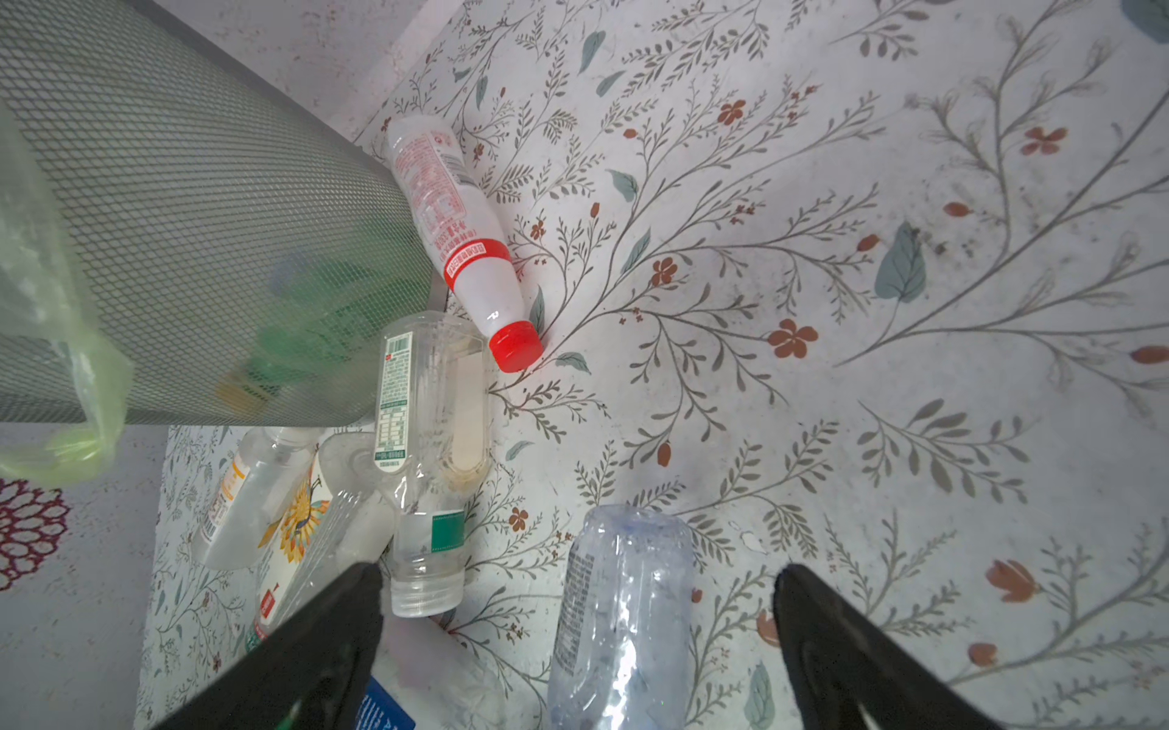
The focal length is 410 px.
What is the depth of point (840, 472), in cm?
16.8
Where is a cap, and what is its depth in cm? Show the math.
Location: (517, 348)
Edge pixels: (495, 357), (538, 335)
Span in the image = sqrt((538 - 495)^2 + (357 - 335)^2) = 48 px
Actual span: about 2.9 cm
Depth = focal length * actual span / span in the image = 410 * 2.9 / 48 = 24.8 cm
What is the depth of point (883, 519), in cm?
15.7
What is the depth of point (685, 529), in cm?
17.7
